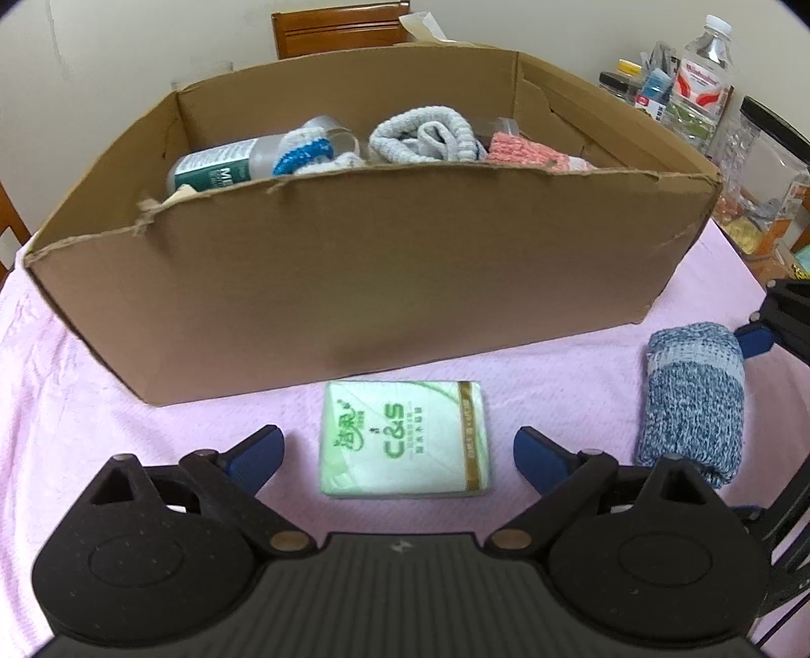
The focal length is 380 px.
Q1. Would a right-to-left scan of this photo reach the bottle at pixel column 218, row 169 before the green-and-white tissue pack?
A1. no

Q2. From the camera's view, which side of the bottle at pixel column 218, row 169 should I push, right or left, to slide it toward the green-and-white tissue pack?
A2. left

